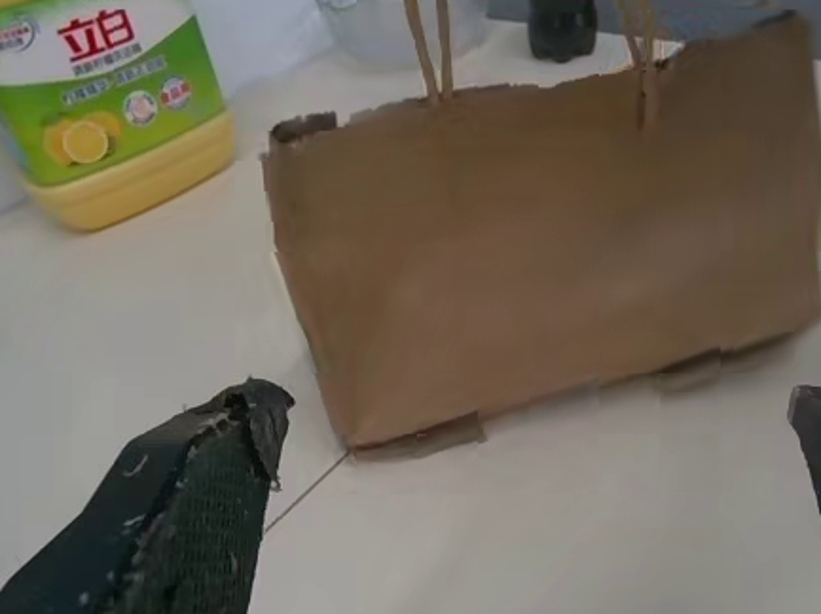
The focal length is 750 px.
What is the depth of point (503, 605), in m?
0.27
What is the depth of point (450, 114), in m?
0.25
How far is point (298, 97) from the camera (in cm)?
69.4
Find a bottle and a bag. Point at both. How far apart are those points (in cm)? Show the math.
Bottle: at (57, 2), depth: about 45.1 cm
Bag: at (492, 249), depth: about 28.1 cm
Difference across the image: about 31.3 cm
Depth difference = 45.1 - 28.1 = 17.0 cm
Distance = sqrt(difference across the image^2 + depth difference^2) = sqrt(31.3^2 + 17.0^2) = 35.6 cm
